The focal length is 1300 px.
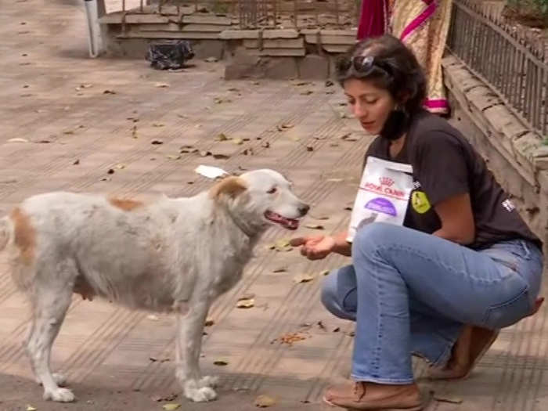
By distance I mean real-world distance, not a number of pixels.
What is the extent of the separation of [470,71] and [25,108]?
443 cm

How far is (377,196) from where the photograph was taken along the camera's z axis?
481 centimetres

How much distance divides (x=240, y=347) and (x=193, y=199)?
808mm

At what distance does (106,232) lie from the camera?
16.1 feet

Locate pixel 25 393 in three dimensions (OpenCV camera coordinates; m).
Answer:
(-0.97, 0.73, 5.04)

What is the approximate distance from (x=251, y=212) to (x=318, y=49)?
8304 mm

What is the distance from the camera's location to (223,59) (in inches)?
557

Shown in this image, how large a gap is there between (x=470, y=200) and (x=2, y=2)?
1617 centimetres

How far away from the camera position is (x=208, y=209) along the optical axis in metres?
5.00

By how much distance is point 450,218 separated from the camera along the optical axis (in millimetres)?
4582

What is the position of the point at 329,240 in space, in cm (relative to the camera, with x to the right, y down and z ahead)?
(21, 13, 484)

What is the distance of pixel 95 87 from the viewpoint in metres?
12.7

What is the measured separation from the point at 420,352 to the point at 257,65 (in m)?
8.46

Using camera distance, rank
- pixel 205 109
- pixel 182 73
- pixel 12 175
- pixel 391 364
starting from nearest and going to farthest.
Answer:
pixel 391 364 < pixel 12 175 < pixel 205 109 < pixel 182 73

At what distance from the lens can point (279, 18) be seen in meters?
14.3

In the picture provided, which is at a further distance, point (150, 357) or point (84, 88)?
point (84, 88)

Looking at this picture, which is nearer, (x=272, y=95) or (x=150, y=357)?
(x=150, y=357)

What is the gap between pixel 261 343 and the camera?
5605mm

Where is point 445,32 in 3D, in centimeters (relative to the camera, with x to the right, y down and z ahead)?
(123, -124, 931)

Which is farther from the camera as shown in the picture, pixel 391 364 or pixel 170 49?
pixel 170 49

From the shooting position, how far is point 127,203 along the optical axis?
16.5ft

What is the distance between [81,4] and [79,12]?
2.70ft

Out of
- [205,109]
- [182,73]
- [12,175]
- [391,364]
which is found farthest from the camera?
[182,73]
